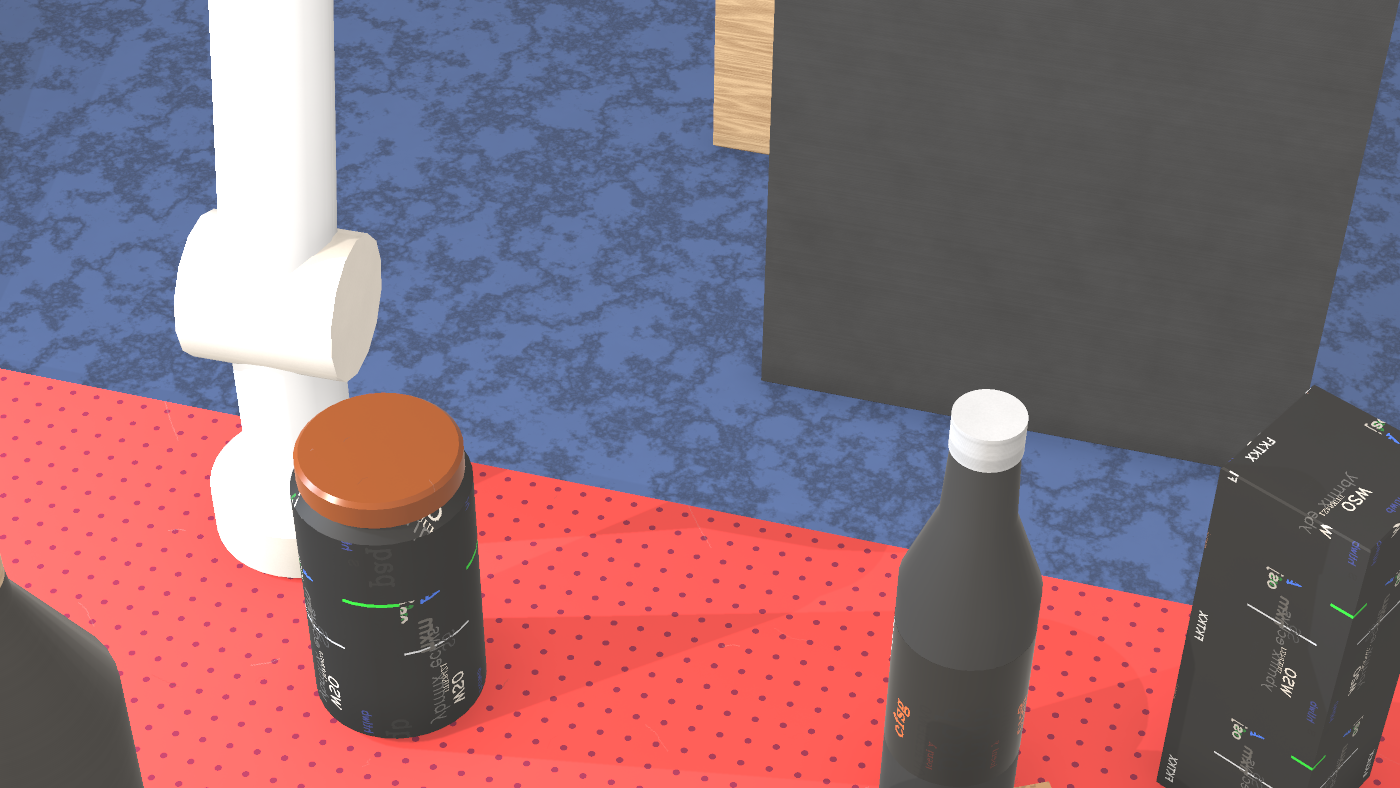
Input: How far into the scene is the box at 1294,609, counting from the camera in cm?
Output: roughly 102.8 cm
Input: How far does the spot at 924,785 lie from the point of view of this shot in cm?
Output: roughly 110.0 cm
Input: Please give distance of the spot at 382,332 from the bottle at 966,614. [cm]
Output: roughly 175.0 cm
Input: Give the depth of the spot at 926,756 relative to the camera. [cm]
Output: roughly 108.7 cm
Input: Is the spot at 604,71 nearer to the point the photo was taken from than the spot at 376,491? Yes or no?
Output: no
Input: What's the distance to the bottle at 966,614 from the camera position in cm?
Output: roughly 102.6 cm
